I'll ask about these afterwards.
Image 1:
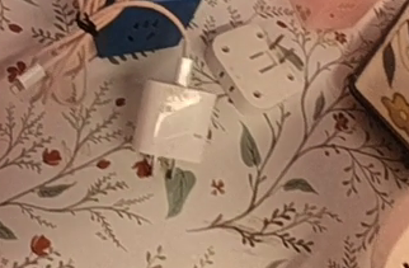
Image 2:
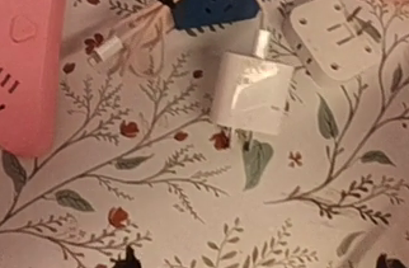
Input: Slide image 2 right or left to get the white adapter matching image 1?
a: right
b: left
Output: b: left
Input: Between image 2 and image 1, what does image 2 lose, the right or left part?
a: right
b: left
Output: a: right
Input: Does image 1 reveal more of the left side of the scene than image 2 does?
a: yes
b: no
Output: b: no
